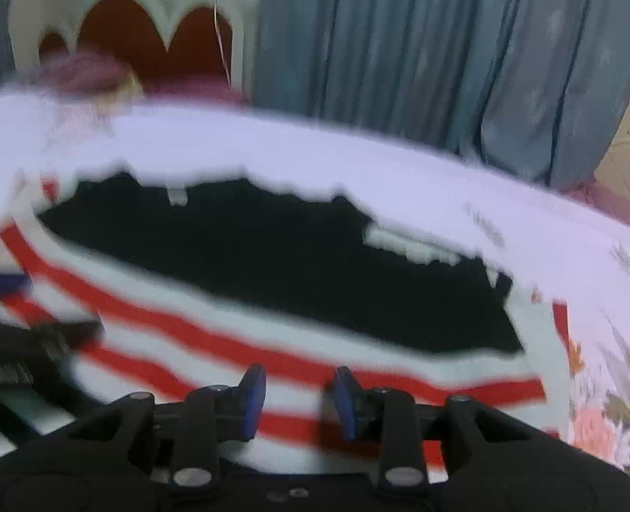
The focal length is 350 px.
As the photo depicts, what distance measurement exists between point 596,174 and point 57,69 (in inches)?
92.05

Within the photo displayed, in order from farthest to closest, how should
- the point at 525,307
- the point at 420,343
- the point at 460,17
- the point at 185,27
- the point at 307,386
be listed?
1. the point at 185,27
2. the point at 460,17
3. the point at 525,307
4. the point at 420,343
5. the point at 307,386

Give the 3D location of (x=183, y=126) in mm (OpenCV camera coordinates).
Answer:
(-178, -182, 445)

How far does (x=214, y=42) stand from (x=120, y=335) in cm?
159.4

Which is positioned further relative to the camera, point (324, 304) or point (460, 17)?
point (460, 17)

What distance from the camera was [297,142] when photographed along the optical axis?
16.92 inches

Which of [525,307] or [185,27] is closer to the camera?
[525,307]

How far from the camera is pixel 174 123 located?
45.1 centimetres

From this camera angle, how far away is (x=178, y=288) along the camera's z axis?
0.752ft

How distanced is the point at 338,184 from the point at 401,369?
0.213m

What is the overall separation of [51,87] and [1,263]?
47.66 inches

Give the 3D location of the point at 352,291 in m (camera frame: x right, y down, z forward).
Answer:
(0.026, 0.025, 0.248)

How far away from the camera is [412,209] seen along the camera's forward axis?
344 mm

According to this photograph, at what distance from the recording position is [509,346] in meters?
0.225

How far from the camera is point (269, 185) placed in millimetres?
342

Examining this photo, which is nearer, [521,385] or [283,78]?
[521,385]

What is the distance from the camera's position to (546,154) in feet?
4.084

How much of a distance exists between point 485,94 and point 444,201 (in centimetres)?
119.1

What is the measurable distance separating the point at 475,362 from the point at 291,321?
125 mm

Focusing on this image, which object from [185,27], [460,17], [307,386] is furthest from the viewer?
[185,27]

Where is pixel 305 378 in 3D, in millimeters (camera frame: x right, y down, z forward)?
(-5, 68, 191)

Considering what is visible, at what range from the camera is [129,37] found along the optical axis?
1.381 metres

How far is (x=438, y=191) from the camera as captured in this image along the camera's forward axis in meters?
0.382
